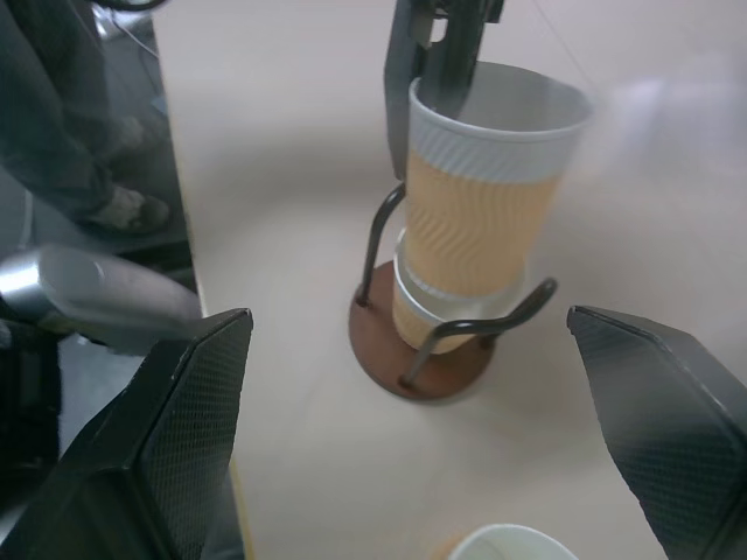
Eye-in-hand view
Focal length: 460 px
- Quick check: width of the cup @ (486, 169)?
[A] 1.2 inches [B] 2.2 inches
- B
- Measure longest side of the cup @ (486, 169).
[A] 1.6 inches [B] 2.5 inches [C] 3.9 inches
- C
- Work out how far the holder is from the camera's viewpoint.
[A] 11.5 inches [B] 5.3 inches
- A
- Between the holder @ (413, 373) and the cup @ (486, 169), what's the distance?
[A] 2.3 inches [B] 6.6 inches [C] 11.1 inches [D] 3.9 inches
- B
